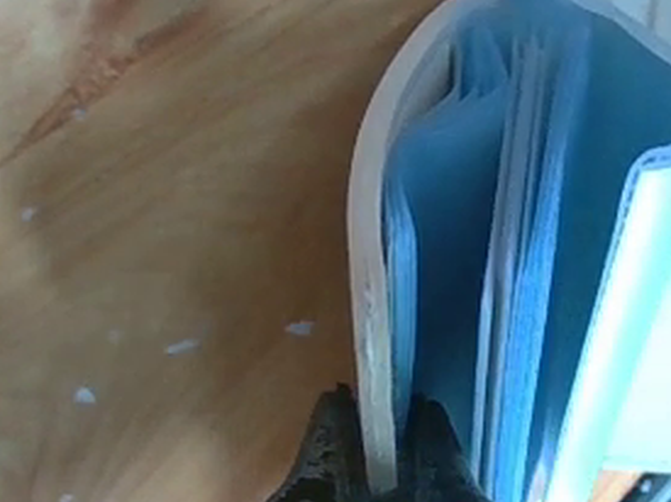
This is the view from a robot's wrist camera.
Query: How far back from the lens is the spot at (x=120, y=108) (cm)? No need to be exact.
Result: Looks like 12 cm.
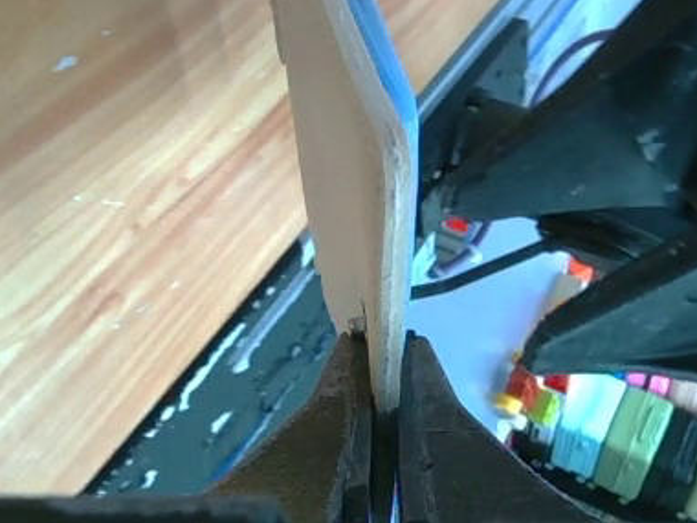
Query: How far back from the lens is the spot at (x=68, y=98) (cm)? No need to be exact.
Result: Looks like 22 cm.
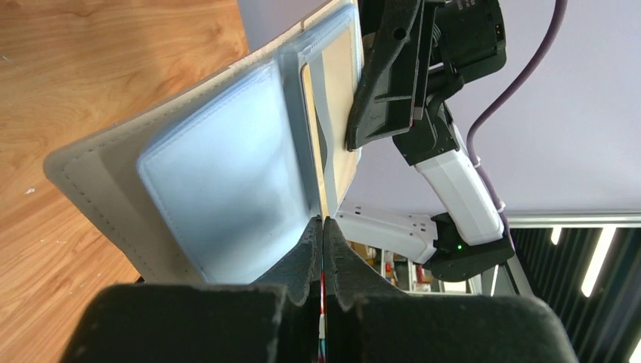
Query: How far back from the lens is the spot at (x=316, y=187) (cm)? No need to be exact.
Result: Looks like 15 cm.
